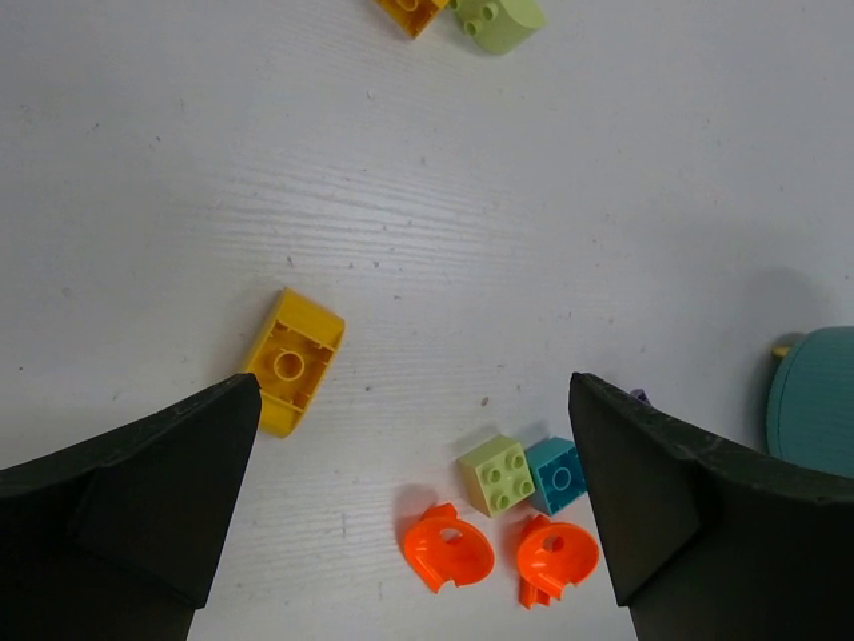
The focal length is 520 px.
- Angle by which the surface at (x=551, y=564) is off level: 8°
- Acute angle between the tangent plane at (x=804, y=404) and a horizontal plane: 84°
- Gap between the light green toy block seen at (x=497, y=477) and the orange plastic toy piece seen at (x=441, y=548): 1.1 centimeters
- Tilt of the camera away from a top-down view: 26°
